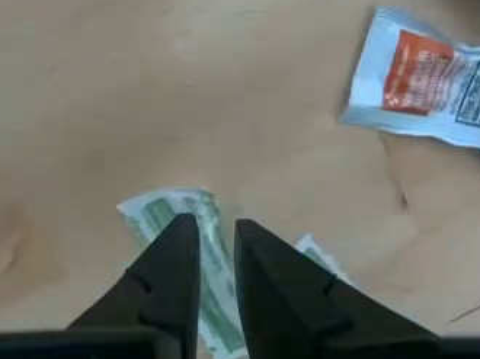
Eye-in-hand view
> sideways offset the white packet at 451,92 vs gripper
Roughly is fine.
It's 0.07 m to the right.
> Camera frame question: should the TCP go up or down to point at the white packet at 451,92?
It has to go up to point at the white packet at 451,92.
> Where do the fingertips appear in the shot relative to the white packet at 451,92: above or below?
In the shot, the fingertips are below the white packet at 451,92.
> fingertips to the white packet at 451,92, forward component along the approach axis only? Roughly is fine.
About 0.03 m, forward only.
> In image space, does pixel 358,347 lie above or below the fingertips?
In the picture, pixel 358,347 is below the fingertips.
